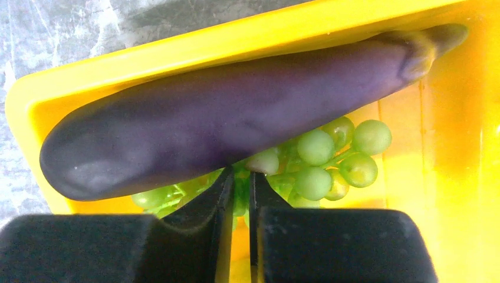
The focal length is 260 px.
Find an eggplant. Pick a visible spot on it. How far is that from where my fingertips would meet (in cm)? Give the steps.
Where the fingertips would meet: pixel (244, 172), depth ~ 14.9 cm
Eggplant: pixel (172, 129), depth ~ 10.6 cm
Ahead = object depth - fingertip depth = 10.6 - 14.9 = -4.3 cm
Right of the fingertips ~ -2.8 cm
Down from the fingertips ~ -2.3 cm
Straight-line distance = sqrt(ahead**2 + right**2 + down**2) = sqrt((-4.3)**2 + (-2.8)**2 + (-2.3)**2) = 5.6 cm
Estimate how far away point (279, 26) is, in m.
0.091
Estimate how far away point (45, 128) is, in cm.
11.5
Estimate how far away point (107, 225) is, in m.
0.033
